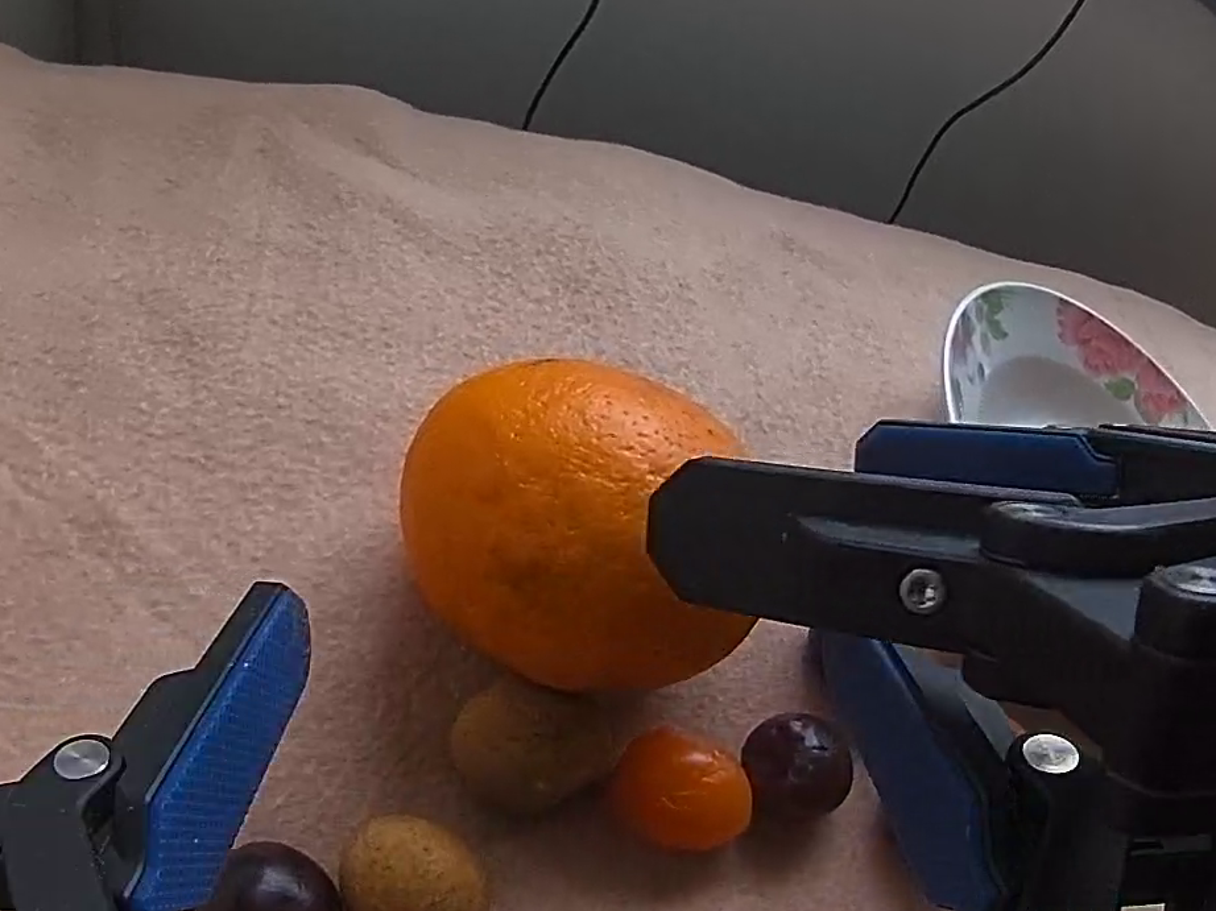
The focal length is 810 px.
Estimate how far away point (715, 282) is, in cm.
25.5
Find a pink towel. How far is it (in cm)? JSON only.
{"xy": [83, 352], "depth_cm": 17.0}
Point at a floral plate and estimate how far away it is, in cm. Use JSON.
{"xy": [1029, 359], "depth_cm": 26.0}
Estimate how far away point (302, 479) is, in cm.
17.0
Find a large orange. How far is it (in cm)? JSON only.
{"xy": [537, 466], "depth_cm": 12.6}
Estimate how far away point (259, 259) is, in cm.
20.7
